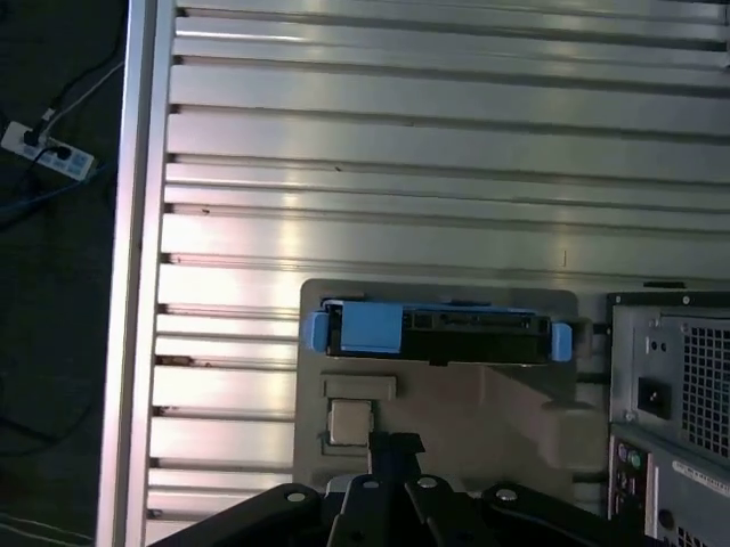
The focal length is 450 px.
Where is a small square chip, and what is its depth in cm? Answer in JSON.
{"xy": [348, 422], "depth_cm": 33.6}
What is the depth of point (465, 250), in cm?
36.0
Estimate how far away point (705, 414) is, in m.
0.27
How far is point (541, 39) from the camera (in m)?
0.37
